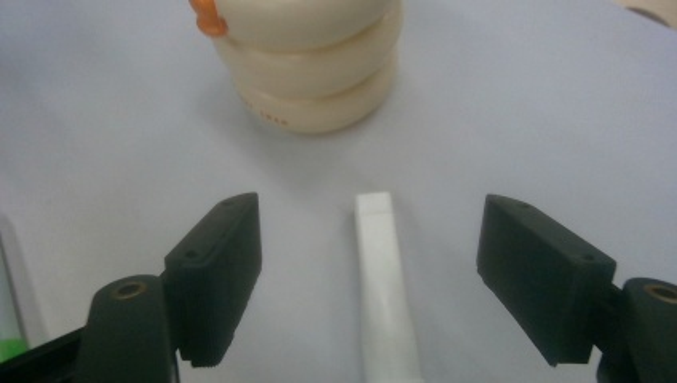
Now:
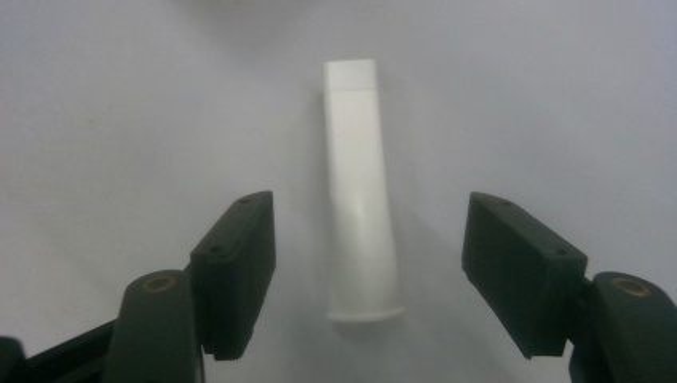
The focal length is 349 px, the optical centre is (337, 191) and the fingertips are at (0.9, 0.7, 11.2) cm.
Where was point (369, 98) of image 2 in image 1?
[388, 218]
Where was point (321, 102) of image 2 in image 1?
[353, 220]
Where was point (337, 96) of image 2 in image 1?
[365, 218]
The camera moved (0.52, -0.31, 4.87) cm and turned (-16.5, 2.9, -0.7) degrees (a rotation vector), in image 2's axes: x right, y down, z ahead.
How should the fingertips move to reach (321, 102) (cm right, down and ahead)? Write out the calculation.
Match in image 1: (353, 220)
Lens distortion: small, but the shift is too small to rely on once the turn is undone
Depth by eye ≈ 14.2 cm
Right of the camera = (x - centre x) × depth / focal length = (321 - 337) × 14.2 / 349 = -0.7 cm
Down from the camera = (y - centre y) × depth / focal length = (102 - 191) × 14.2 / 349 = -3.6 cm
From the fingertips = (right, down, depth) - fingertips = (-0.7, -3.6, 14.2) - (0.9, 0.7, 11.2) = (-1.6, -4.3, 3.0) cm
Would the fingertips close on that exact spot? no
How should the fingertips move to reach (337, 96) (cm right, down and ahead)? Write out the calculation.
Match in image 1: (365, 218)
Lens distortion: small
Without the rotation = (365, 218) rotated by (16.5, -2.9, 0.7) degrees = (348, 117)
Disparity in y = 117 - 96 = 21 px
Pixels from centre = 117 - 191 = -74 px
Depth = (focal length × move down - pixels from centre × move ahead) / disparity = (349 × (-0.31) - (-74) × 4.87) / 21 = (-108.19 - (-360.38)) / 21 = 252.19 / 21 = 12.0 cm
Right of the camera = (x - centre x) × depth / focal length = (337 - 337) × 12.0 / 349 = 0.0 cm
Down from the camera = (y - centre y) × depth / focal length = (96 - 191) × 12.0 / 349 = -3.3 cm
From the fingertips = (right, down, depth) - fingertips = (0.0, -3.3, 12.0) - (0.9, 0.7, 11.2) = (-0.9, -4.0, 0.8) cm
Would the fingertips close on that exact spot? no
